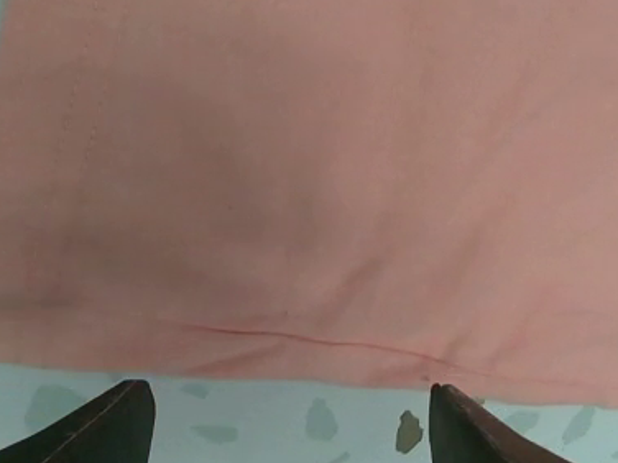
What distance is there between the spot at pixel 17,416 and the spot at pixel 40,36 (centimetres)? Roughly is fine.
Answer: 11 centimetres
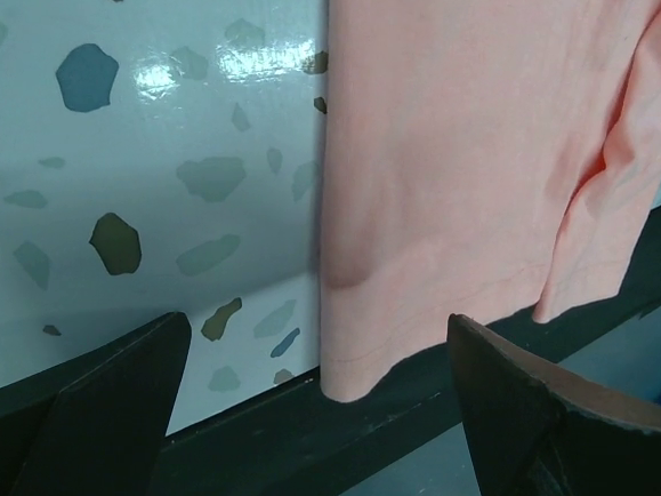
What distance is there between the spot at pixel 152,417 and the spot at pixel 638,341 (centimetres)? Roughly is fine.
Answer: 46 centimetres
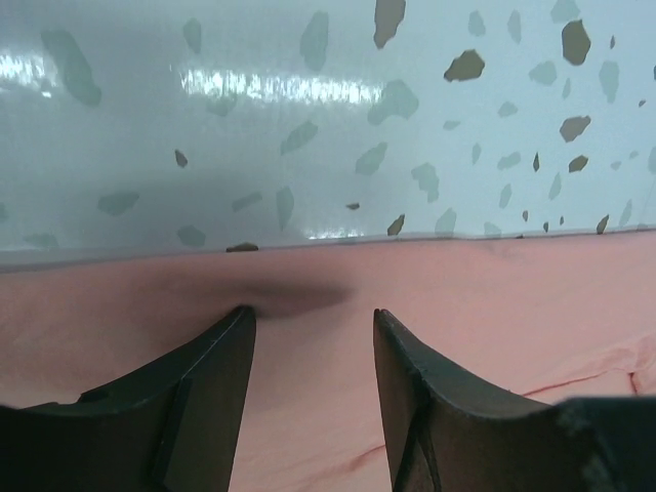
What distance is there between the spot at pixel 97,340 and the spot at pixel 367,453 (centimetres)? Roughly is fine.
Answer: 15 centimetres
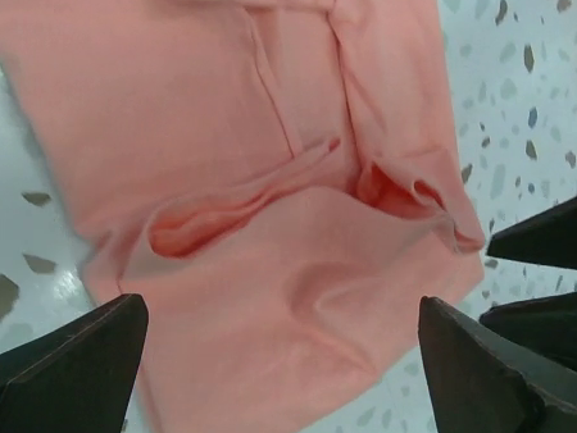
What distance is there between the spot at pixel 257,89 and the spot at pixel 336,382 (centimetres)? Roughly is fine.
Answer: 16 centimetres
